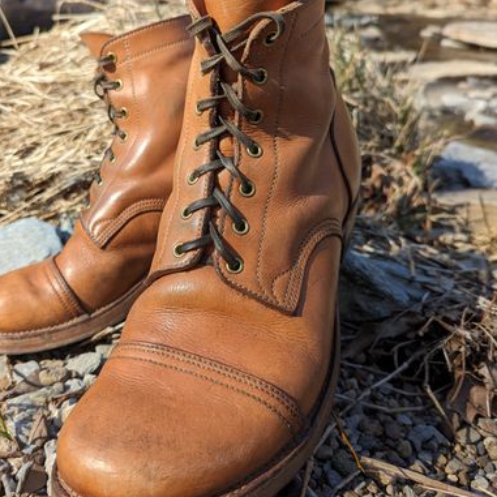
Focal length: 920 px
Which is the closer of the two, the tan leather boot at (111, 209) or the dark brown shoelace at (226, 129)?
The dark brown shoelace is nearer the lens.

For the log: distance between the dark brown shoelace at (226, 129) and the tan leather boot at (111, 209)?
About 11.9cm.

